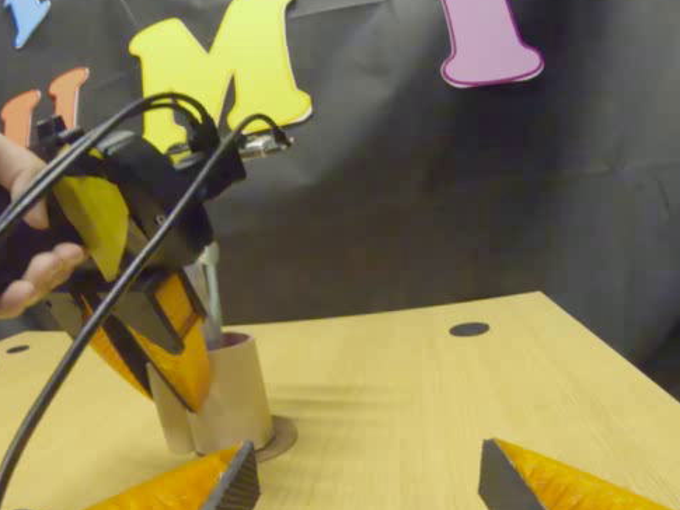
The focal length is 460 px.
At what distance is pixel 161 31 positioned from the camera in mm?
775

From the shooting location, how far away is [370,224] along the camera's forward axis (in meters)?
0.72

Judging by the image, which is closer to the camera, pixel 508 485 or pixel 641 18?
pixel 508 485

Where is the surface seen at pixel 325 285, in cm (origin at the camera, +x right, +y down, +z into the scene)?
(-2.4, 5.7, 74.6)

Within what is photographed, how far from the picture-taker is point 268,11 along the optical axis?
76.5cm

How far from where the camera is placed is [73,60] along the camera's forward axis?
2.496 feet

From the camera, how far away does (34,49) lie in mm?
755

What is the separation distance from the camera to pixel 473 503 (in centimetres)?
25.1

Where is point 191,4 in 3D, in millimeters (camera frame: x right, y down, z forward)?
(-321, -587, 770)

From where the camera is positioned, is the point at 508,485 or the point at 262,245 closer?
the point at 508,485

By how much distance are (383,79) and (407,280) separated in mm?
382

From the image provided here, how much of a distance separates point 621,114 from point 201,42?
794 mm

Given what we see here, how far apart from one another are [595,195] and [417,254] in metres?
0.30

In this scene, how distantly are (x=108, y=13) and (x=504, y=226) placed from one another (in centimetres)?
94.6

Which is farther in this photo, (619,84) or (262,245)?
(262,245)

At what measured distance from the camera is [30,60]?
0.76m

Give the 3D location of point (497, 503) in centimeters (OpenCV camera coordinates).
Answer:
(4.9, 9.1, 11.8)

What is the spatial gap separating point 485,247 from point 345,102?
1.174 ft

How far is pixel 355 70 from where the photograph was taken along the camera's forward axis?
0.72 metres

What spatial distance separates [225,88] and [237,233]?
31.0 centimetres

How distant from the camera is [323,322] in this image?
72.7 centimetres
